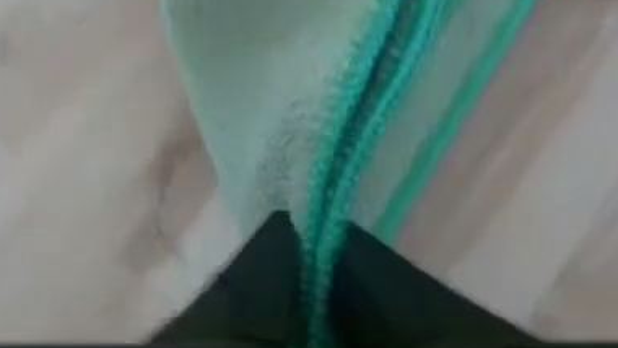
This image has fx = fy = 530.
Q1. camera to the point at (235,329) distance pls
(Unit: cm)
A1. Roughly 6.1 cm

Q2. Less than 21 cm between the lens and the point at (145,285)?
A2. Yes

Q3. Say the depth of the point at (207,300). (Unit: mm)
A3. Roughly 68 mm

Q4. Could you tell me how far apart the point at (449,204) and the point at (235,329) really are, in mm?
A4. Roughly 99 mm

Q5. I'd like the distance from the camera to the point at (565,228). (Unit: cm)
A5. Roughly 14.4 cm

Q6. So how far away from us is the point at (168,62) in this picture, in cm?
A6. Roughly 16.5 cm

